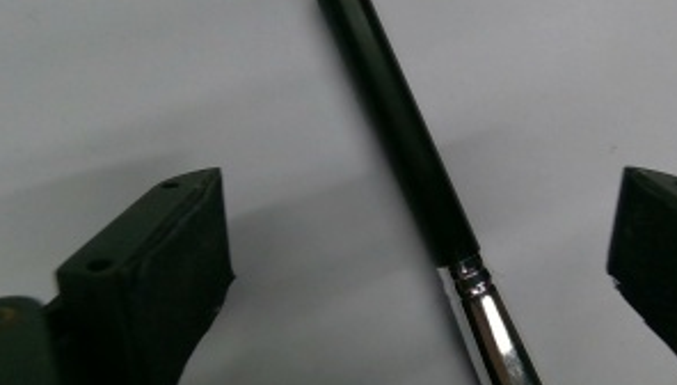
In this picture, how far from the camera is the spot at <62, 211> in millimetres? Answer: Looks like 109 millimetres.
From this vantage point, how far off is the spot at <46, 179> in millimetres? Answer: Roughly 109 millimetres from the viewpoint.
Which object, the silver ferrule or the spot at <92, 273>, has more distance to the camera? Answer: It would be the silver ferrule.
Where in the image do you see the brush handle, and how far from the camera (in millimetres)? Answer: <408, 136>, 116 millimetres
